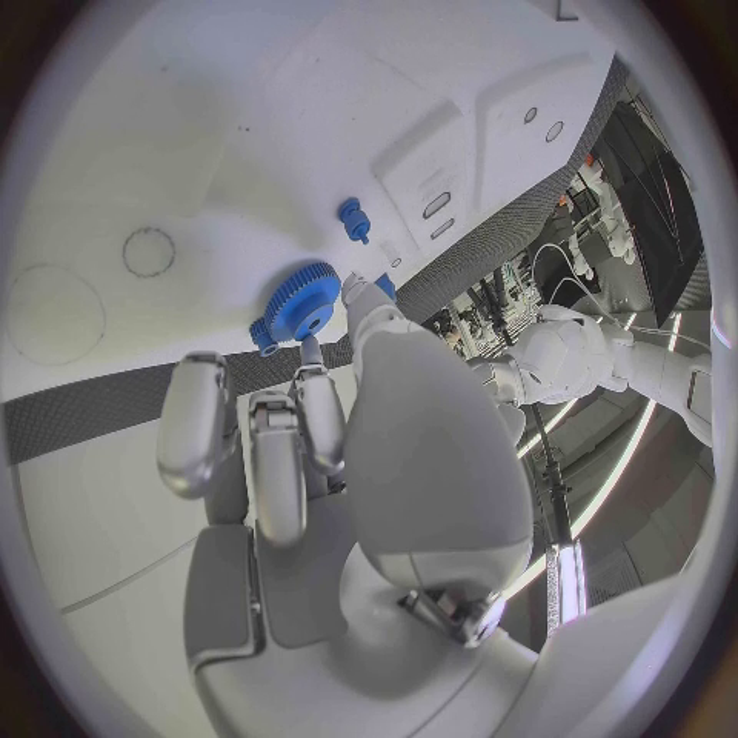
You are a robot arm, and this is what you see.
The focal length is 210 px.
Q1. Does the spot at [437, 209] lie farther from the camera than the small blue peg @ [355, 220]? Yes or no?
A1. yes

